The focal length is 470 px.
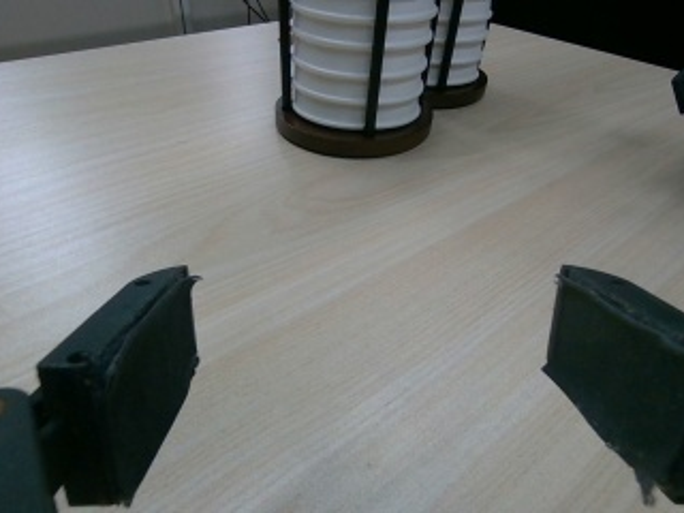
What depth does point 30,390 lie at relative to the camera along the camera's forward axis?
0.147m

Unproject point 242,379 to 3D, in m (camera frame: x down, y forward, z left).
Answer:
(0.042, 0.158, 0.034)

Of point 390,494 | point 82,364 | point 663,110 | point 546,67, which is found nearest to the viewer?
point 82,364

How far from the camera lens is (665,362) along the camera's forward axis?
6.8 centimetres

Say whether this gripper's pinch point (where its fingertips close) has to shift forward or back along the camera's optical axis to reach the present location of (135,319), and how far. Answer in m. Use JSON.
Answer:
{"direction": "back", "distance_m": 0.040}

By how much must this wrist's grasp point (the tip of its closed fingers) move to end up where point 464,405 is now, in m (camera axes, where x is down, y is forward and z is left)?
(0.042, 0.041, -0.033)

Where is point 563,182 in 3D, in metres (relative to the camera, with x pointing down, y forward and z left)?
(-0.044, 0.274, -0.130)

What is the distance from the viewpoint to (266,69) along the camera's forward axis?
0.410 meters

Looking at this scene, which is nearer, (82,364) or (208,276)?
(82,364)

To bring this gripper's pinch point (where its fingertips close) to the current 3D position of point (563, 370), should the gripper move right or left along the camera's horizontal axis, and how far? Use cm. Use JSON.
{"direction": "right", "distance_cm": 3.6}

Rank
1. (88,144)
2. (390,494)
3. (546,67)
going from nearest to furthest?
(390,494), (88,144), (546,67)

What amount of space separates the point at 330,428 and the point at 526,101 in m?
0.328

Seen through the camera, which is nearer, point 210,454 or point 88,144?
point 210,454

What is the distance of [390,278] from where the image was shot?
0.662 feet

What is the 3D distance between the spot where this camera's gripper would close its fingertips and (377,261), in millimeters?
98

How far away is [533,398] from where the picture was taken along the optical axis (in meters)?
0.158

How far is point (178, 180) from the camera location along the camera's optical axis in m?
0.258

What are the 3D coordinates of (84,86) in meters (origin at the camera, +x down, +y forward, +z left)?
(-0.135, 0.363, 0.204)

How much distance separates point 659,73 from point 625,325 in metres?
0.480

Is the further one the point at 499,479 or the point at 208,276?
the point at 208,276

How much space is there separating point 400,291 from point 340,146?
12.0 cm

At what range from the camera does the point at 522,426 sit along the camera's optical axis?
0.490 feet

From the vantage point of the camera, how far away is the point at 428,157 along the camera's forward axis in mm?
292

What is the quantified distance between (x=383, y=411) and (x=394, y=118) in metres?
0.191

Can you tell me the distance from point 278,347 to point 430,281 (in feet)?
0.240

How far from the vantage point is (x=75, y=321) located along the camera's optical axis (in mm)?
175

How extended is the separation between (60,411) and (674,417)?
8.6cm
